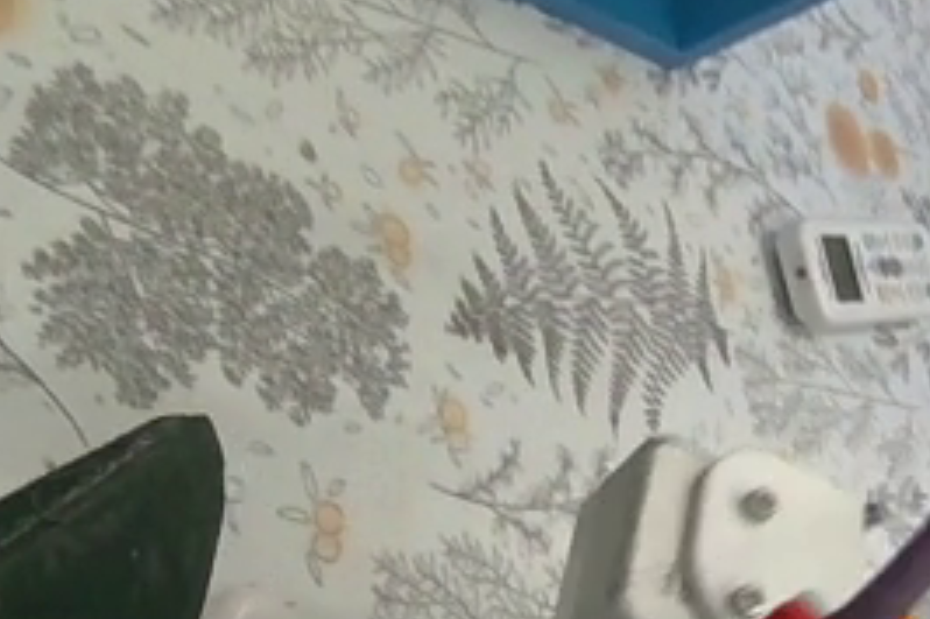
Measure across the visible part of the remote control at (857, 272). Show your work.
Physical size ≈ 4.9 cm
Endpoints: (852, 223), (864, 327)
Apparent size = √((864 - 852)² + (327 - 223)²) = 105 px
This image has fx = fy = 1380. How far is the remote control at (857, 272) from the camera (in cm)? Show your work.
Distance = focal length · physical size / apparent size = 1380 · 4.9 / 105 = 64.4 cm
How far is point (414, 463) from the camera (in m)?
0.41
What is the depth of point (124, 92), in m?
0.36
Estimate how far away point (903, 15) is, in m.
0.81
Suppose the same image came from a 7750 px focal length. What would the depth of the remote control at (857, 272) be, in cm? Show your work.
Distance = focal length · physical size / apparent size = 7750 · 4.9 / 105 = 361.7 cm
